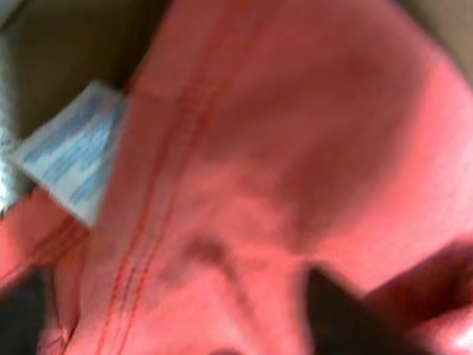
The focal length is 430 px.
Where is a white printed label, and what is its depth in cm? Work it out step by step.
Position in the image: (63, 157)
Opposite edges: (49, 193), (123, 114)
Size in the image = sqrt((123 - 49)^2 + (193 - 114)^2) = 108 px
Actual size: about 2.9 cm
Depth = focal length * actual size / size in the image = 430 * 2.9 / 108 = 11.5 cm
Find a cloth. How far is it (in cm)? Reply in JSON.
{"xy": [314, 153], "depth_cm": 11.2}
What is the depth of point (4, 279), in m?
0.120
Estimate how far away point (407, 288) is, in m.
0.125
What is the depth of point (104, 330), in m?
0.116
